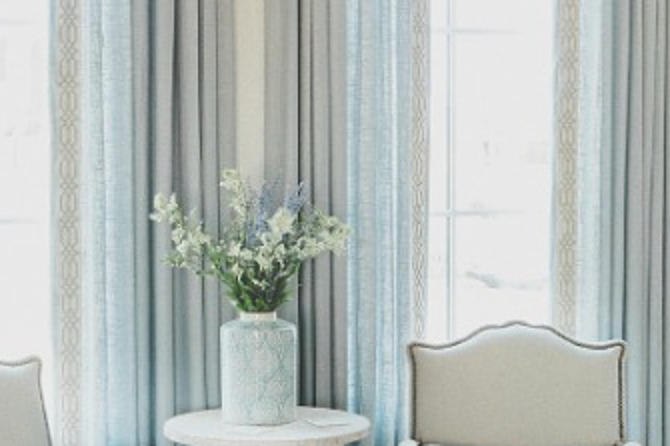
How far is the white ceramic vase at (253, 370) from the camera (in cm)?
418.0
